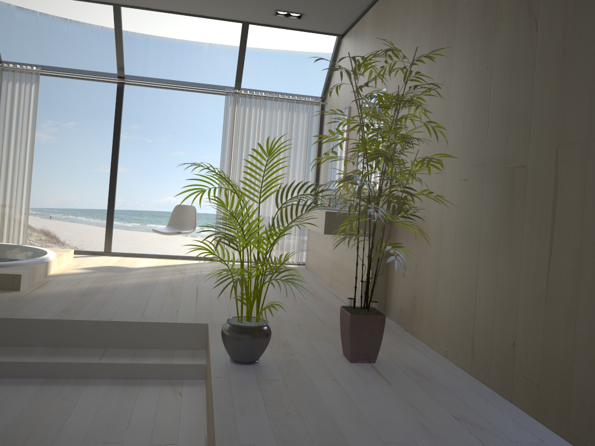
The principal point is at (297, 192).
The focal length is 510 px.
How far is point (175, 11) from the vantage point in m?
5.54

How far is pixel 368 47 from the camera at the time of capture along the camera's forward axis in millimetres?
4924

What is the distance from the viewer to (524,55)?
2.46m

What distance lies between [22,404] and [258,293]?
4.21ft

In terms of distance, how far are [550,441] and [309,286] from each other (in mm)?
3154

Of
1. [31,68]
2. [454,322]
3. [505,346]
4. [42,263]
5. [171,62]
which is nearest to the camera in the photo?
[505,346]

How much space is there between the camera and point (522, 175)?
7.91ft

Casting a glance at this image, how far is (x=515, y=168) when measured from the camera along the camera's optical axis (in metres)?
2.47

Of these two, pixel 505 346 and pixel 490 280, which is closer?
pixel 505 346

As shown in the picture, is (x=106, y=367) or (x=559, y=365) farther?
(x=106, y=367)

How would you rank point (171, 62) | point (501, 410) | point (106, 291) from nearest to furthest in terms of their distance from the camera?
point (501, 410) → point (106, 291) → point (171, 62)

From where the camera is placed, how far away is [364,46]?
504 centimetres

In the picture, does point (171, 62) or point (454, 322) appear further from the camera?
point (171, 62)

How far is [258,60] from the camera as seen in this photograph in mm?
16517

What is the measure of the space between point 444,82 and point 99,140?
46.2 feet

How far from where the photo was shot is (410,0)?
3948 millimetres

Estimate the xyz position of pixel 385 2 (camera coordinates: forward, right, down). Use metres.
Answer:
(4.52, 0.77, -1.67)

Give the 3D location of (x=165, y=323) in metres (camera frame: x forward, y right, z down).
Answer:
(3.28, -0.84, 0.84)

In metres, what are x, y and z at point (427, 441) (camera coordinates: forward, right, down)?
(1.91, 0.48, 0.92)

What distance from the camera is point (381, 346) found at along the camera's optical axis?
3.12m

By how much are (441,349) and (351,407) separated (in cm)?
109

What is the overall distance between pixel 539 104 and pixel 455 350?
4.64 feet

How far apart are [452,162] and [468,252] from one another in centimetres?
57
